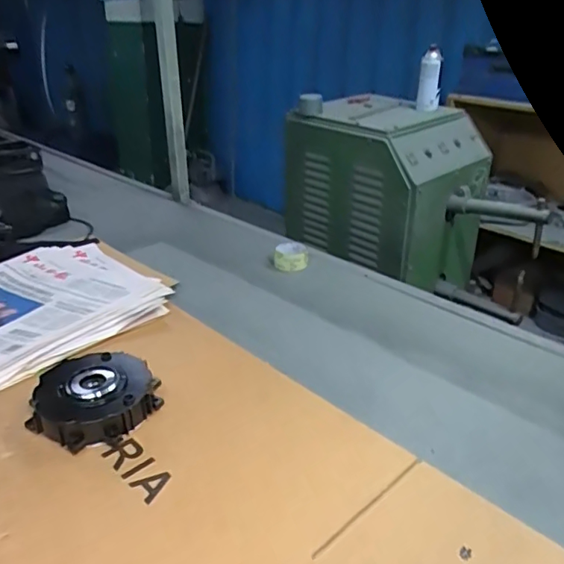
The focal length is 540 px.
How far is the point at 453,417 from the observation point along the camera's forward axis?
900mm

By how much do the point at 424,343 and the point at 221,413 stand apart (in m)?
0.439

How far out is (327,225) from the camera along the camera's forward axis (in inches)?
63.48

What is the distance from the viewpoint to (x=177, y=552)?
626mm

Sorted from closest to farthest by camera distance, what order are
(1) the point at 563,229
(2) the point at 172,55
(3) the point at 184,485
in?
(3) the point at 184,485 → (2) the point at 172,55 → (1) the point at 563,229

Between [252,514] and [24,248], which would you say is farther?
[24,248]

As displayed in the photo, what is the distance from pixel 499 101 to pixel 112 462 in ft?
6.773

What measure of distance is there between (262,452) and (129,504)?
18.9 cm

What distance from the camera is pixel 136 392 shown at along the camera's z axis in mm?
811

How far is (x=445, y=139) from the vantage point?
4.731 feet

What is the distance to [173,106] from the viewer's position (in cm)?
167.1

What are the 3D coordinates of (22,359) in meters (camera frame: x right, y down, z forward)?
(-0.440, 0.132, 0.913)

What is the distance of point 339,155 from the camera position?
1.415m

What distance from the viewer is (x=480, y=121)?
88.80 inches

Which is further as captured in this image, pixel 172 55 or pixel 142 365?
pixel 172 55

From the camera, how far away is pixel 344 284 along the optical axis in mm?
1304

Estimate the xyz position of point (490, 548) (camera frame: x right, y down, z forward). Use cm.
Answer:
(24.2, 31.0, 62.6)

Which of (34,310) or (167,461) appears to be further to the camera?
(34,310)

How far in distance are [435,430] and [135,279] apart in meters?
0.695

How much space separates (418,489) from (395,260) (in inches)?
30.63

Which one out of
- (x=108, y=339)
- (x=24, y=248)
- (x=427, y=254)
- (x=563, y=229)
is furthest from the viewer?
(x=563, y=229)

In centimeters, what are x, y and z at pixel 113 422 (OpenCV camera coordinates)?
(-24.1, 20.2, 77.2)

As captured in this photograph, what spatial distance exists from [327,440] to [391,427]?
16.0 cm
